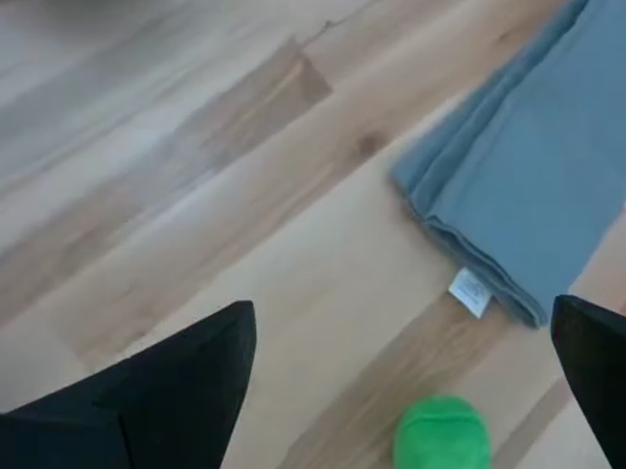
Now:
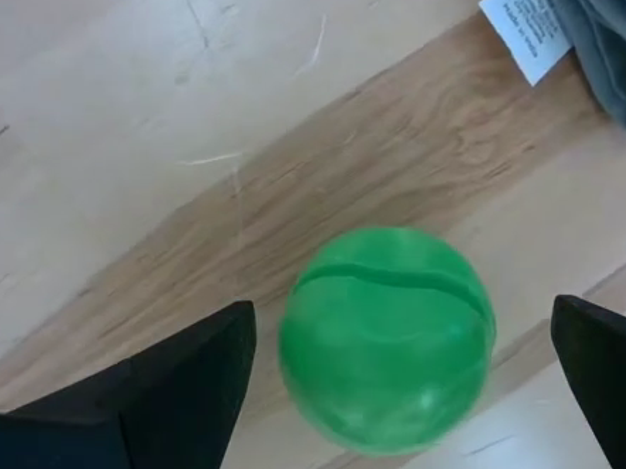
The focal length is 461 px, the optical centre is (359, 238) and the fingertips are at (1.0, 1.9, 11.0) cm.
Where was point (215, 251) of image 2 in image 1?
[352, 417]
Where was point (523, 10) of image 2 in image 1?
[467, 285]
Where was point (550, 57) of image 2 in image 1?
[483, 301]
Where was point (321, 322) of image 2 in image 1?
[416, 443]
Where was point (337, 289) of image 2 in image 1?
[422, 428]
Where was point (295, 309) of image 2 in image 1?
[403, 439]
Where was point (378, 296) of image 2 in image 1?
[440, 428]
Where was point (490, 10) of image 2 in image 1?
[452, 289]
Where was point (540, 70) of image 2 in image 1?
[481, 308]
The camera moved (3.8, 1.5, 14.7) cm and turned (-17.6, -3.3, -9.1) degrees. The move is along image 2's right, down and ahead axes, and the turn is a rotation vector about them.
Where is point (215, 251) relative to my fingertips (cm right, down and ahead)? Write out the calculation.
Same point in image 1: (352, 417)
Lens distortion: small
Without the rotation = (352, 417) rotated by (17.6, 3.3, 9.1) degrees = (363, 267)
Parallax in x = 363 - 215 = 148 px
Pixels from centre = 363 - 359 = 4 px
Depth = (focal length · move right - pixels from centre · move ahead) / parallax = (461 · 3.8 - 4 · 14.7) / 148 = (1751.8 - 58.8) / 148 = 1693 / 148 = 11.4 cm
Right of the camera = (x - centre x) · depth / focal length = (215 - 359) · 11.4 / 461 = -3.6 cm
Down from the camera = (y - centre y) · depth / focal length = (251 - 238) · 11.4 / 461 = 0.3 cm
From the fingertips = (right, down, depth) - fingertips = (-3.6, 0.3, 11.4) - (1.0, 1.9, 11.0) = (-4.6, -1.6, 0.4) cm
Would closing now pinch that exact spot? maybe
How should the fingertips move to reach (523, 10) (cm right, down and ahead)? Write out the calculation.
Same point in image 1: (467, 285)
Lens distortion: small
Without the rotation = (467, 285) rotated by (17.6, 3.3, 9.1) degrees = (499, 161)
Parallax in y = 161 - 10 = 151 px
Pixels from centre = 161 - 238 = -77 px
Depth = (focal length · move down - pixels from centre · move ahead) / parallax = (461 · 1.5 - (-77) · 14.7) / 151 = (691.5 - (-1131.9)) / 151 = 1823.4 / 151 = 12.1 cm
Right of the camera = (x - centre x) · depth / focal length = (523 - 359) · 12.1 / 461 = 4.3 cm
Down from the camera = (y - centre y) · depth / focal length = (10 - 238) · 12.1 / 461 = -6.0 cm
From the fingertips = (right, down, depth) - fingertips = (4.3, -6.0, 12.1) - (1.0, 1.9, 11.0) = (3.3, -7.9, 1.1) cm
Would closing now pinch that exact spot? no
